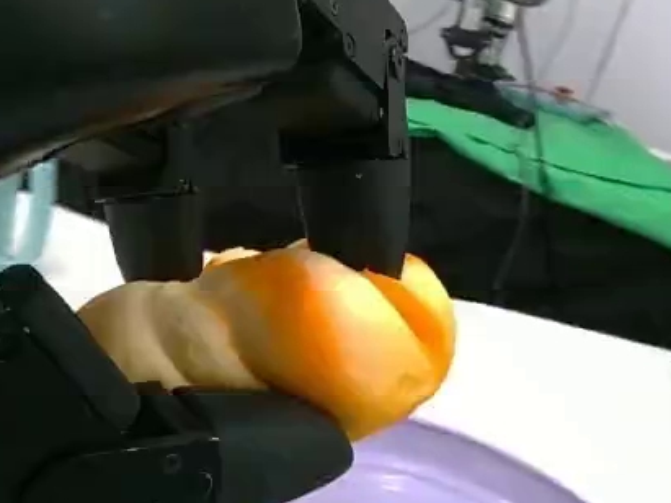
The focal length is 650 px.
[request] Which has the larger distance to the camera, the surface at (603, 74) or the surface at (482, 332)?
[reply] The surface at (603, 74)
[request] please estimate depth for the surface at (539, 59)
In cm, please.
[reply] 187.8 centimeters
[request] So how far away from us is the surface at (474, 183) in this picture in cm?
[reply] 68.5 centimeters
[request] Which one is more distant from the lens: the surface at (480, 235) or the surface at (454, 404)?
[reply] The surface at (480, 235)
[request] Distance between the surface at (482, 332) and the surface at (603, 74) please
In cm, please.
[reply] 164.0 centimeters
[request] From the surface at (474, 183), how far is the surface at (480, 235) in cm?
[reply] 5.8 centimeters
[request] What's the length of the vector from the surface at (578, 196) to the surface at (539, 59) in cm?
[reply] 132.5 centimeters
